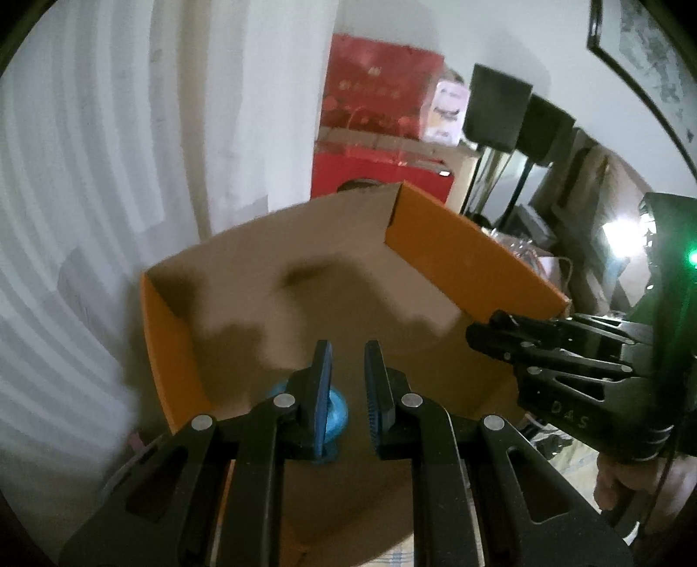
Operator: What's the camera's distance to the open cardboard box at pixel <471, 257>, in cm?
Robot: 27.0cm
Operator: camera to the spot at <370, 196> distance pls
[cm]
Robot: 30.3cm
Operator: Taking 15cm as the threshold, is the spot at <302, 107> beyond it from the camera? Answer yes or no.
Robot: Yes
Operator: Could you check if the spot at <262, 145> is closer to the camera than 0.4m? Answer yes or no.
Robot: Yes
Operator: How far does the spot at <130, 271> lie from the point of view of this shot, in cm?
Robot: 19.0cm
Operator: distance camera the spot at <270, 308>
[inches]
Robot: 10.8in
